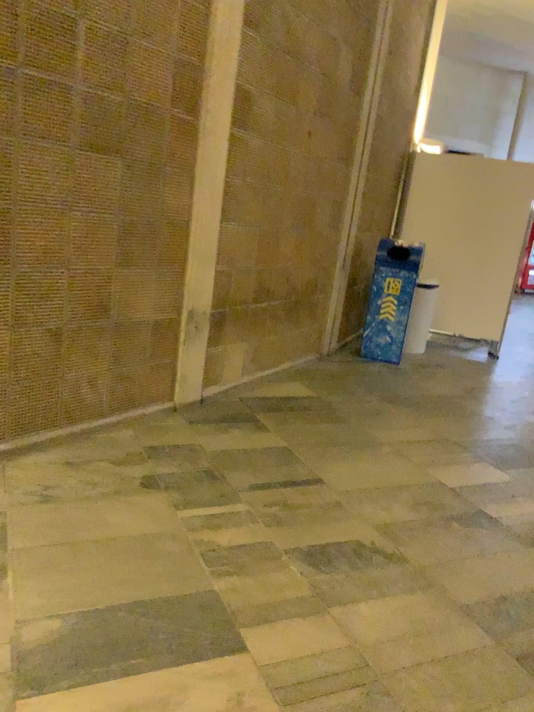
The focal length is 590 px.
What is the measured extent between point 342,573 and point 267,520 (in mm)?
397

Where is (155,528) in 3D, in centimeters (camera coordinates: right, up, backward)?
(-41, -66, -217)

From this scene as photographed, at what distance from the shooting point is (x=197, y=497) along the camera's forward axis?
96.0 inches

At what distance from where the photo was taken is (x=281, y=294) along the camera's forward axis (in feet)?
13.8

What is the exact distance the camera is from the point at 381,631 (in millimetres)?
1786

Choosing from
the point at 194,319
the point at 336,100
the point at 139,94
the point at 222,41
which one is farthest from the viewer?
the point at 336,100

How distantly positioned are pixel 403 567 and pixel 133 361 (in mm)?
1673

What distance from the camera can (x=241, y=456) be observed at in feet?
9.51

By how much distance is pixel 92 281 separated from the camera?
2732mm

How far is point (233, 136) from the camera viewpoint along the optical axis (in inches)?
129

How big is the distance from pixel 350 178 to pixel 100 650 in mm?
4030

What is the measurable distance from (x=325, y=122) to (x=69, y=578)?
11.3 feet

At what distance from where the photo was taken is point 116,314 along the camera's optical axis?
9.51 feet

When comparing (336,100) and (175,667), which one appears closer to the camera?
(175,667)

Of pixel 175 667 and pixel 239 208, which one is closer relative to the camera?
pixel 175 667

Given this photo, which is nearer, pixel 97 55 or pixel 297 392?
pixel 97 55

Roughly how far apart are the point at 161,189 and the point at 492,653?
93.7 inches

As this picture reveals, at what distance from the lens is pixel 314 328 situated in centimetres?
482

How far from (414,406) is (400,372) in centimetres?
91

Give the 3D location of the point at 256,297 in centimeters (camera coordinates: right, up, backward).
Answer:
(-7, 34, -391)

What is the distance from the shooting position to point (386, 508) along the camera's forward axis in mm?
2553

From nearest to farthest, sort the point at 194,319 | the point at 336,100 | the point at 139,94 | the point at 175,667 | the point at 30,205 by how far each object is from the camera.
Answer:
the point at 175,667 → the point at 30,205 → the point at 139,94 → the point at 194,319 → the point at 336,100

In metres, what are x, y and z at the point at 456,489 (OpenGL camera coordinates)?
(0.91, -0.68, -2.83)
